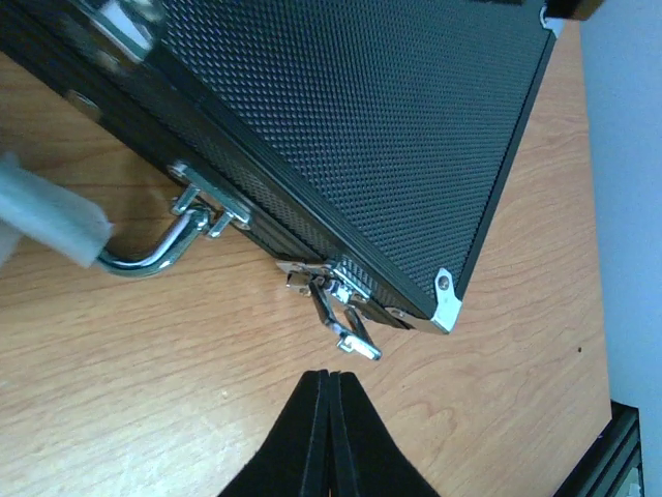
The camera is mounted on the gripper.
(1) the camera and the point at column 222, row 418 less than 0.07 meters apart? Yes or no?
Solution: no
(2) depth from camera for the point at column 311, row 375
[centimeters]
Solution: approximately 8.8 centimeters
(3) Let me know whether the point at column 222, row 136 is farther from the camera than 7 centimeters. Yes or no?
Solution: yes
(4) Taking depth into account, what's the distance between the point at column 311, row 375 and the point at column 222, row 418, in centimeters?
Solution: approximately 10.0 centimeters
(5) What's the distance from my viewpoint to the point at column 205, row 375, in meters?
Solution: approximately 0.164 meters
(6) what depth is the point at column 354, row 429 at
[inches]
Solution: approximately 2.6 inches
